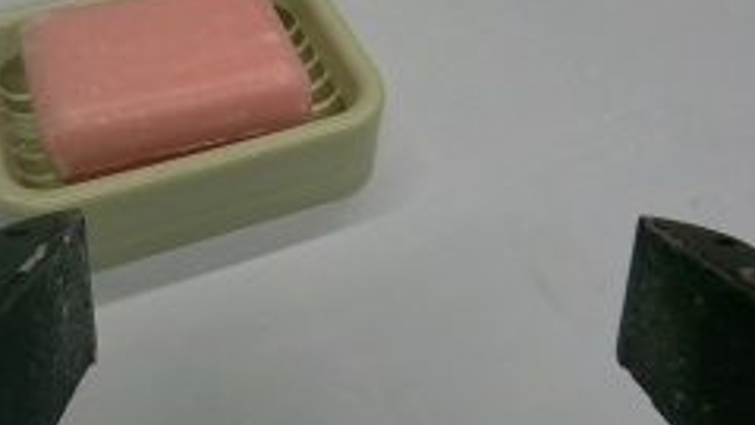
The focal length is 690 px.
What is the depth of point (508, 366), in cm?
19.5
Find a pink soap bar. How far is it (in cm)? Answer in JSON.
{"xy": [165, 77], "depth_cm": 18.8}
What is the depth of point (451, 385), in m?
0.191
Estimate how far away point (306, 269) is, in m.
0.209
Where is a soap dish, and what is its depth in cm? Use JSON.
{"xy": [158, 206], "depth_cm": 19.2}
